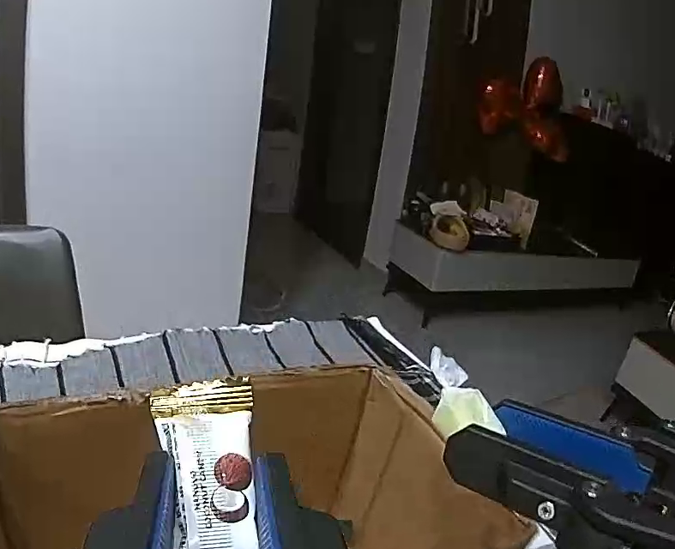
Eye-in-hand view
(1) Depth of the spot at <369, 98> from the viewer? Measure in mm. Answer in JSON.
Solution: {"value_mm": 2852}
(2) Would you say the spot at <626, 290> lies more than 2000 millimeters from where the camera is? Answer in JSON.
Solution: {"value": true}
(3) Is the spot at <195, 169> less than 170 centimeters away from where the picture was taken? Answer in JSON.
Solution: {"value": true}
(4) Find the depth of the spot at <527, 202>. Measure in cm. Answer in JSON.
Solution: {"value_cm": 259.0}
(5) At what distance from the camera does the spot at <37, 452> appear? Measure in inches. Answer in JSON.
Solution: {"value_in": 8.5}
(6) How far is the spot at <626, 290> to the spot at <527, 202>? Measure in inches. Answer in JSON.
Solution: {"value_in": 56.5}
